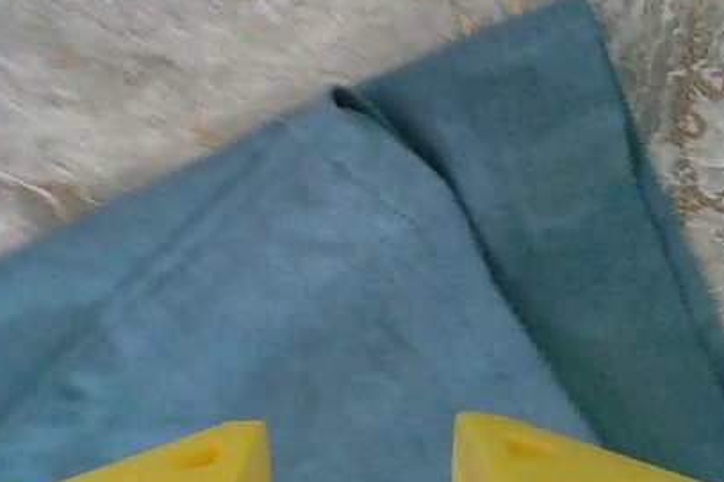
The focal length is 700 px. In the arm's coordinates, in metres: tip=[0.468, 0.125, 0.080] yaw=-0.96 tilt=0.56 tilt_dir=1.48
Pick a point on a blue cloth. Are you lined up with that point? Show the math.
Blue cloth: pixel (448, 240)
Spot straight below the gripper: (482, 327)
Offset right in the image: about -0.006 m
Offset up in the image: about 0.019 m
Image right, in the arm's axes = (cos(yaw), sin(yaw)) = (cos(-0.96), sin(-0.96)) = (0.574, -0.819)
Image up, in the arm's axes = (-sin(yaw), cos(yaw)) = (0.819, 0.574)
Move = offset right * image right + offset up * image up = -0.006 * (0.574, -0.819) + 0.019 * (0.819, 0.574) = (0.012, 0.016) m
Goal = tip + move = (0.468, 0.125) + (0.012, 0.016) = (0.480, 0.141) m
Distance to move = sqrt(0.012^2 + 0.016^2) = 0.02000 m
Lined up (within 0.02 m)? 0.02000 >= 0.02, so no
